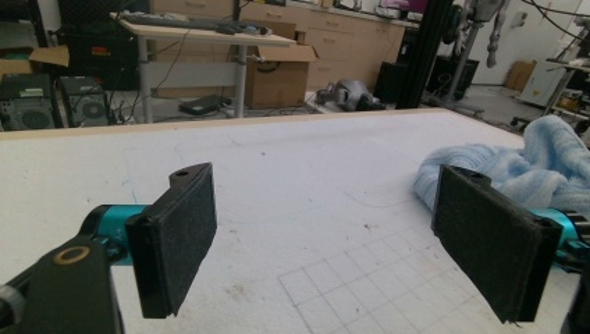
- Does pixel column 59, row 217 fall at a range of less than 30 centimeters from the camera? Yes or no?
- Yes
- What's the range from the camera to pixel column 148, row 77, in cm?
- About 162.7 centimeters.
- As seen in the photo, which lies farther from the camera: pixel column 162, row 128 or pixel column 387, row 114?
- Pixel column 387, row 114 is further away.
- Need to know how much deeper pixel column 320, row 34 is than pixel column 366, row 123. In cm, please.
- Pixel column 320, row 34 is 220.1 centimeters farther back.
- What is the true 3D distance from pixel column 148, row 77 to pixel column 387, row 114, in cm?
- Roughly 147.1 centimeters.
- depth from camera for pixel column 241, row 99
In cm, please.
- Approximately 205.0 centimeters.
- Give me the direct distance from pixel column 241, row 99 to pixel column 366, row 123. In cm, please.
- approx 164.4 centimeters
